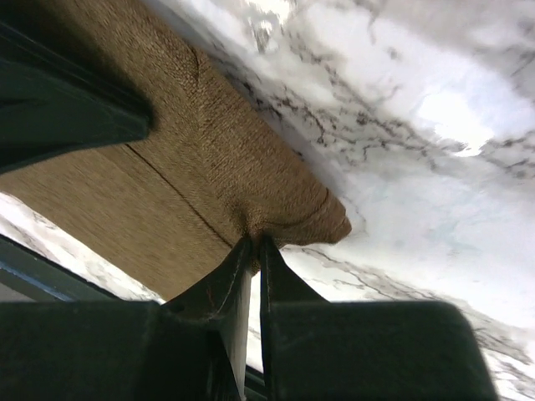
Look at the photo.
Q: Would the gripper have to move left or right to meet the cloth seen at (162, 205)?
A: left
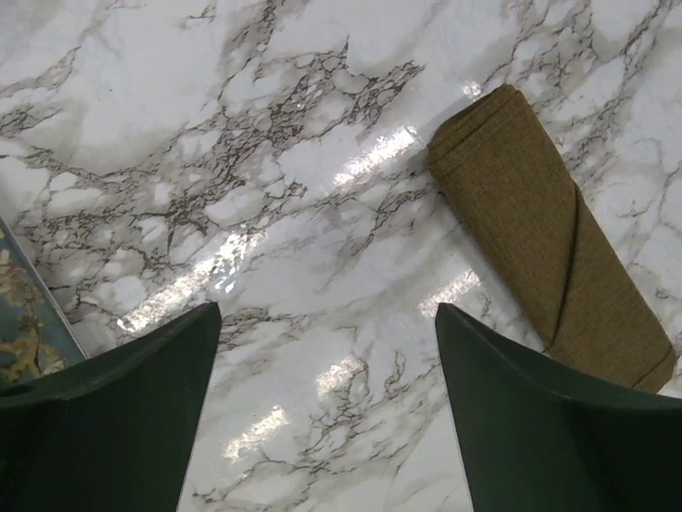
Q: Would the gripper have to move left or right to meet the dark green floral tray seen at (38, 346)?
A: left
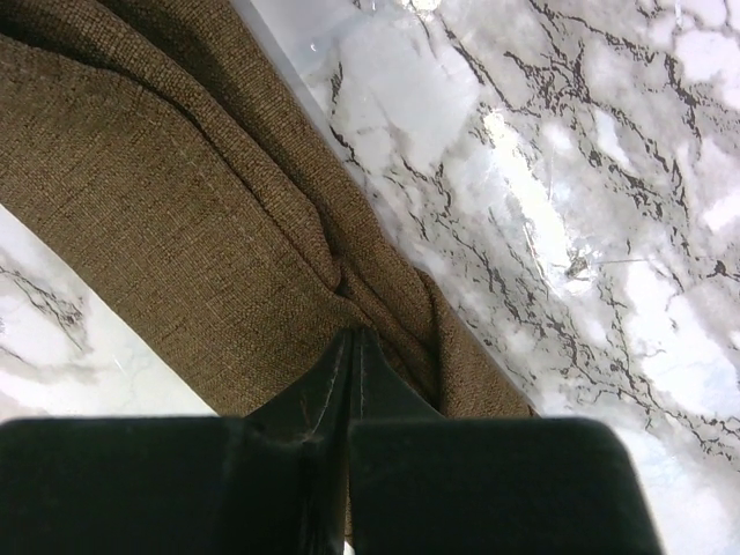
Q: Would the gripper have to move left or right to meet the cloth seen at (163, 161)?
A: left
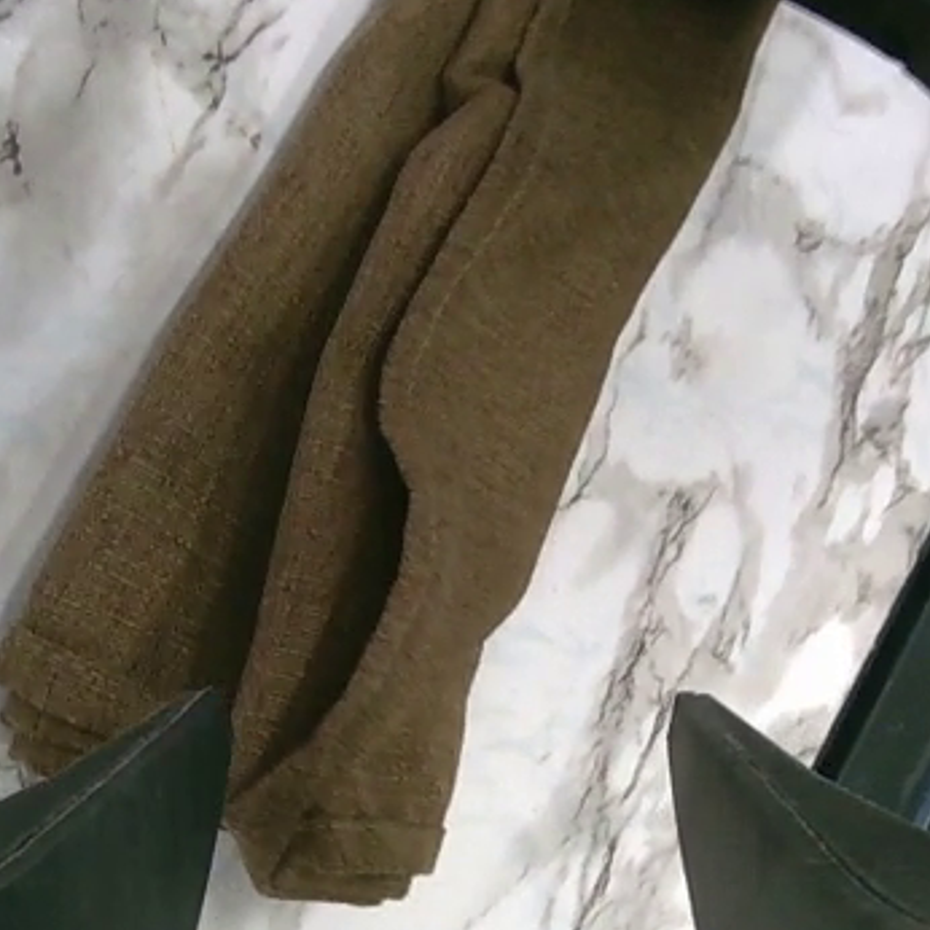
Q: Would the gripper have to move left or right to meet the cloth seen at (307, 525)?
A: left
